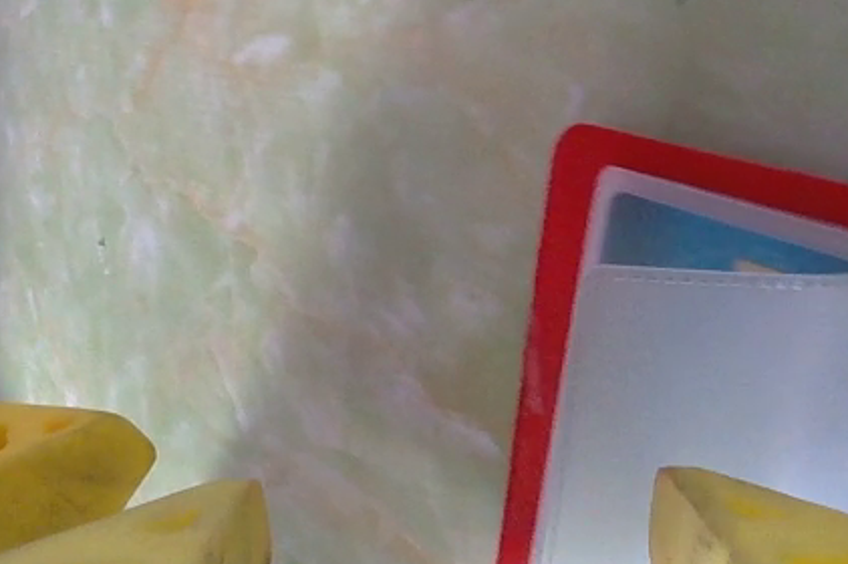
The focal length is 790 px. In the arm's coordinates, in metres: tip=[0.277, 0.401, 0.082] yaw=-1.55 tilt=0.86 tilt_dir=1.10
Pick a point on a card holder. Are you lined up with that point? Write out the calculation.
Card holder: at (544, 325)
Going straight down, the gripper lands at: (700, 395)
Offset right in the image ~ -0.035 m
Offset up in the image ~ 0.007 m
Image right, in the arm's axes = (cos(yaw), sin(yaw)) = (cos(-1.55), sin(-1.55)) = (0.021, -1.000)
Image up, in the arm's axes = (-sin(yaw), cos(yaw)) = (1.000, 0.021)
Move = offset right * image right + offset up * image up = -0.035 * (0.021, -1.000) + 0.007 * (1.000, 0.021) = (0.006, 0.035) m
New position = tip + move = (0.277, 0.401) + (0.006, 0.035) = (0.283, 0.436) m
Length of the move = sqrt(0.006**2 + 0.035**2) = 0.036 m
Lined up (within 0.02 m)? 0.036 >= 0.02, so no
